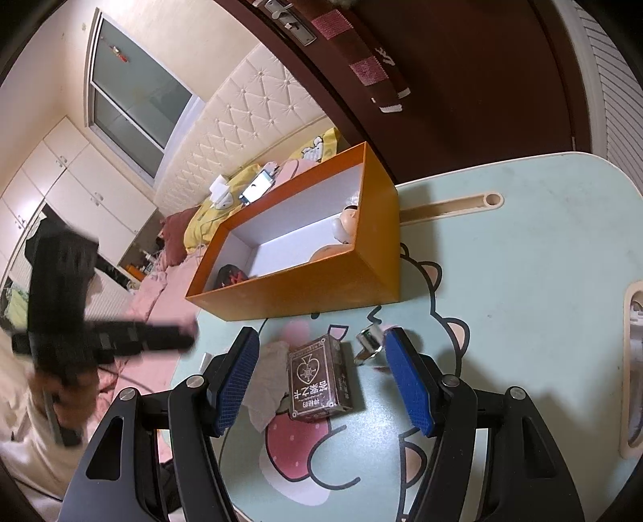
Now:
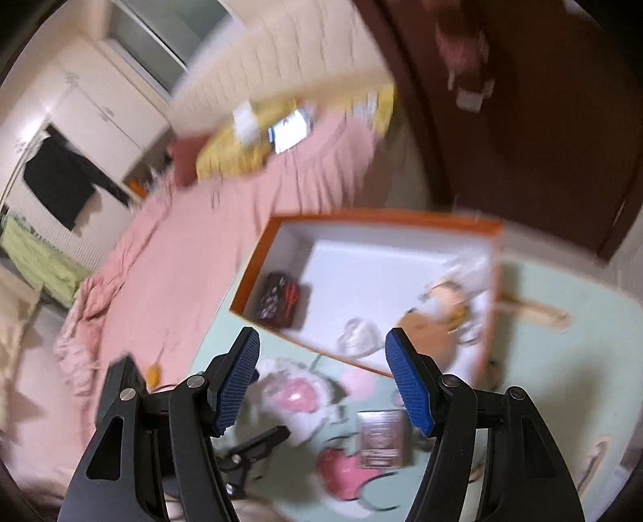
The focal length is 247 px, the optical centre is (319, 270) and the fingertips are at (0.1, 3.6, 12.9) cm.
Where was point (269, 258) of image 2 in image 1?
[220, 258]
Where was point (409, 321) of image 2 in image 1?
[320, 250]
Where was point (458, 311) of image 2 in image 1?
[354, 225]
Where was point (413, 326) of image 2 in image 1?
[321, 251]
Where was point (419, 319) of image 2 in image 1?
[327, 246]
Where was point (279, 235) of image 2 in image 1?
[228, 240]
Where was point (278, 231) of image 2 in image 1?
[227, 236]
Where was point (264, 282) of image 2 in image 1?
[216, 275]
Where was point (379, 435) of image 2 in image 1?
[306, 368]
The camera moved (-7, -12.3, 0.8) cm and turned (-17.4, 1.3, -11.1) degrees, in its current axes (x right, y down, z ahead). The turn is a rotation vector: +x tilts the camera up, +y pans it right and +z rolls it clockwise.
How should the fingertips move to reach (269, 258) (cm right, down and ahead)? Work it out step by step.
In image 1: (220, 258)
Lens distortion: small
Corrected for the turn = (220, 258) rotated by (17.4, -1.3, 11.1) degrees = (218, 157)
Parallax in y = 157 - 258 = -101 px
Pixels from centre = 157 - 270 = -113 px
Depth = (focal length * move down - pixels from centre * move ahead) / parallax = (247 * (-12.3) - (-113) * 0.8) / (-101) = (-3038.1 - (-90.4)) / (-101) = -2947.7 / (-101) = 29.2 cm
Right of the camera = (x - centre x) * depth / focal length = (269 - 319) * 29.2 / 247 = -5.9 cm
Down from the camera = (y - centre y) * depth / focal length = (258 - 270) * 29.2 / 247 = -1.4 cm
From the fingertips = (right, down, depth) - fingertips = (-5.9, -1.4, 29.2) - (0.1, 3.6, 12.9) = (-6.0, -5.0, 16.3) cm
Between the fingers? no
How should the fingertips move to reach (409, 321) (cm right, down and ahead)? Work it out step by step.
In image 1: (320, 250)
Lens distortion: small
Corrected for the turn = (320, 250) rotated by (17.4, -1.3, 11.1) degrees = (326, 171)
Parallax in y = 171 - 321 = -150 px
Pixels from centre = 171 - 270 = -99 px
Depth = (focal length * move down - pixels from centre * move ahead) / parallax = (247 * (-12.3) - (-99) * 0.8) / (-150) = (-3038.1 - (-79.2)) / (-150) = -2958.9 / (-150) = 19.7 cm
Right of the camera ≈ 7.7 cm
Down from the camera ≈ 4.4 cm
From the fingertips = (right, down, depth) - fingertips = (7.7, 4.4, 19.7) - (0.1, 3.6, 12.9) = (7.6, 0.8, 6.8) cm
Between the fingers? no
